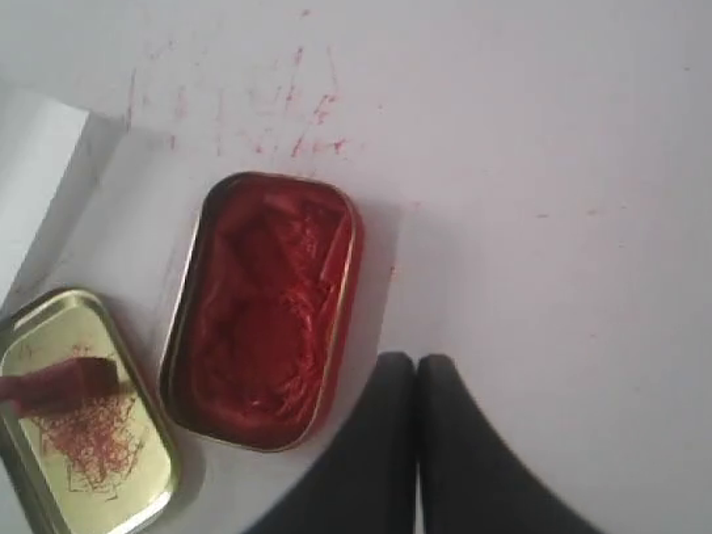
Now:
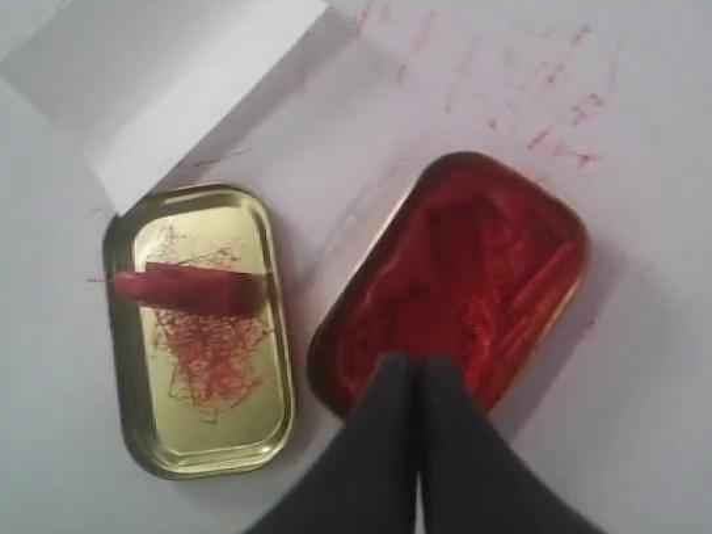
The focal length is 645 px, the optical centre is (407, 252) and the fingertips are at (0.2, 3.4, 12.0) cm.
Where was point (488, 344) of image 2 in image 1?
[309, 320]
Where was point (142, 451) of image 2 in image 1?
out of view
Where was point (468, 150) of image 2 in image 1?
[234, 173]
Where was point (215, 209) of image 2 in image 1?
[58, 314]
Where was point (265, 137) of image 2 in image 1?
[81, 237]
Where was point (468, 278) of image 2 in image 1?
[280, 276]
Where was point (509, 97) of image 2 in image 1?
[263, 124]
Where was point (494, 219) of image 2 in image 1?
[283, 220]
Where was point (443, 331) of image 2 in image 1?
[273, 327]
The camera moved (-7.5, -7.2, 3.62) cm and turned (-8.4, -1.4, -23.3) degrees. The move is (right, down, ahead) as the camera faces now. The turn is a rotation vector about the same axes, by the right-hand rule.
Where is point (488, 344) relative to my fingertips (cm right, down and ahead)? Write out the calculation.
Same point in image 1: (309, 320)
Lens distortion: small
Without the rotation = (309, 320) rotated by (8.4, 1.4, 23.3) degrees = (325, 187)
Parallax in x = 325 − 488 = -163 px
Pixels from centre = 325 − 407 = -82 px
Depth = (focal length × move right − pixels from centre × move ahead) / parallax = (645 × (-7.5) − (-82) × 3.62) / (-163) = (-4837.5 − (-296.84)) / (-163) = -4540.66 / (-163) = 27.9 cm
Right of the camera = (x − centre x) × depth / focal length = (488 − 407) × 27.9 / 645 = 3.5 cm
Down from the camera = (y − centre y) × depth / focal length = (344 − 252) × 27.9 / 645 = 4.0 cm
From the fingertips = (right, down, depth) − fingertips = (3.5, 4.0, 27.9) − (0.2, 3.4, 12.0) = (3.3, 0.6, 15.9) cm
Between the fingers? no
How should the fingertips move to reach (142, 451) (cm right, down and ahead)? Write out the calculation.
Same point in image 1: out of view, so can't triangulate
Depth ≈ 30.8 cm
Right of the camera ≈ -12.5 cm
Down from the camera ≈ 9.4 cm
From the fingertips = (right, down, depth) − fingertips = (-12.5, 9.4, 30.8) − (0.2, 3.4, 12.0) = (-12.7, 6.0, 18.8) cm
Between the fingers? no
